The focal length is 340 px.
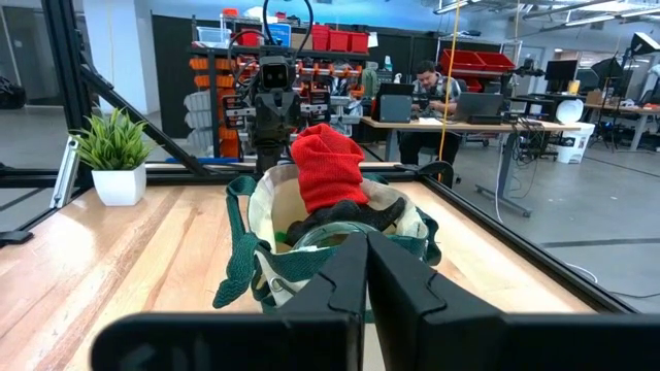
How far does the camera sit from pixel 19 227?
50.3 centimetres

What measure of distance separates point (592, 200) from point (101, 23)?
582.9 centimetres

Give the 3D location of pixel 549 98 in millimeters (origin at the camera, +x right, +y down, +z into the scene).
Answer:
(2794, -1155, 4259)

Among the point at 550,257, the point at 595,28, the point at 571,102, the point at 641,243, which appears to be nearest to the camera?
the point at 550,257

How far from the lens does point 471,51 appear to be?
4768mm

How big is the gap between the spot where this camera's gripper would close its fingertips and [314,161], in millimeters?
198

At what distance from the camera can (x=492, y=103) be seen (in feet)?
8.167

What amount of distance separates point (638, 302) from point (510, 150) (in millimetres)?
1409

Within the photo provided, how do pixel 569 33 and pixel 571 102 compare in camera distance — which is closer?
pixel 571 102

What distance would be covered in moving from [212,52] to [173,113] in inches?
66.70

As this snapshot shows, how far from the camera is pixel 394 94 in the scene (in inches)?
89.29

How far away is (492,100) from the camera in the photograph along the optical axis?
2485 millimetres

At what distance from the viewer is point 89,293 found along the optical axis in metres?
0.370

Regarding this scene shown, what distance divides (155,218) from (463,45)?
517.0cm

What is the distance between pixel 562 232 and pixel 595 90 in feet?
12.075

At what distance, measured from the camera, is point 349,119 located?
2.266 metres

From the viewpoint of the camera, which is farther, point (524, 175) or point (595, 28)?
point (595, 28)

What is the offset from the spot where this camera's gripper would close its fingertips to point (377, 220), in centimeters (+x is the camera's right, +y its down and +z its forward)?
(2.8, 0.7, 16.5)

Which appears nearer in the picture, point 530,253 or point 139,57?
point 530,253

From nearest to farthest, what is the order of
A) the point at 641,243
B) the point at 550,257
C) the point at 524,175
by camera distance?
the point at 550,257 < the point at 641,243 < the point at 524,175

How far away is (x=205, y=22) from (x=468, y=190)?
11.318 feet

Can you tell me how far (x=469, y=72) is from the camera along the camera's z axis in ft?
13.972

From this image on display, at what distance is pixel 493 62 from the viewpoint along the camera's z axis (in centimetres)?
446.0

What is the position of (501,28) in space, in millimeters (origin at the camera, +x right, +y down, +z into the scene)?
(2520, -2366, 4908)

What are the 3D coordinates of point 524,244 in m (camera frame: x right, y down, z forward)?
(0.286, 0.083, 0.492)

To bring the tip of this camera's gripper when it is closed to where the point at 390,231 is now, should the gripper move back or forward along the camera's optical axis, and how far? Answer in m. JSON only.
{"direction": "forward", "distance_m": 0.152}

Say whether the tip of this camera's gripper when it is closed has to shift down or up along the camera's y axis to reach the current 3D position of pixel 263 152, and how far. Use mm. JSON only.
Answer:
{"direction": "up", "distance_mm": 98}
